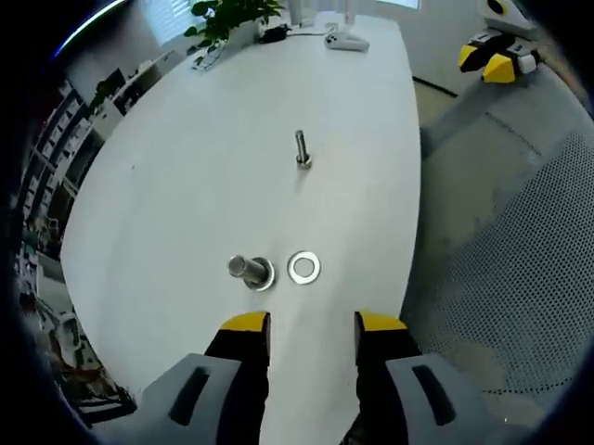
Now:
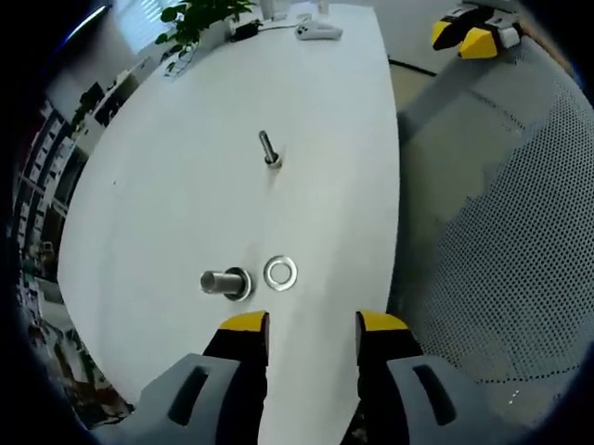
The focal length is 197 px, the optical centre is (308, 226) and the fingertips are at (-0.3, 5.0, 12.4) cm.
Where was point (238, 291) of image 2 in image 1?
[261, 281]
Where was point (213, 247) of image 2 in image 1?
[238, 237]
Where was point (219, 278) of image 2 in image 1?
[249, 263]
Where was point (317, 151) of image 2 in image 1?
[346, 157]
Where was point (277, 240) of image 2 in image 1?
[301, 237]
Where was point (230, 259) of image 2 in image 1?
[254, 249]
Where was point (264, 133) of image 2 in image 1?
[301, 133]
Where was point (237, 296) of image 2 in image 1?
[258, 285]
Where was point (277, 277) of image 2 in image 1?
[300, 271]
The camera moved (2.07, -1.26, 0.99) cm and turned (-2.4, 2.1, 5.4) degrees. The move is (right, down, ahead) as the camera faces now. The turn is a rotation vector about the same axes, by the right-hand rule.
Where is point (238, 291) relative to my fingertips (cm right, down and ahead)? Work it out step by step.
In image 1: (261, 281)
Lens distortion: too large to triangulate
Depth ~ 19.5 cm
Right of the camera ~ -7.5 cm
Down from the camera ~ 7.1 cm
Offset = (right, down, depth) - fingertips = (-7.5, 7.1, 19.5) - (-0.3, 5.0, 12.4) = (-7.2, 2.1, 7.1) cm
If I closed now, would that point be between the fingertips? no
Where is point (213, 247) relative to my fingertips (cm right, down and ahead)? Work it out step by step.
In image 1: (238, 237)
Lens distortion: too large to triangulate
Depth ~ 22.2 cm
Right of the camera ~ -11.7 cm
Down from the camera ~ 2.7 cm
Offset = (right, down, depth) - fingertips = (-11.7, 2.7, 22.2) - (-0.3, 5.0, 12.4) = (-11.4, -2.3, 9.8) cm
If I closed now, would that point be between the fingertips? no
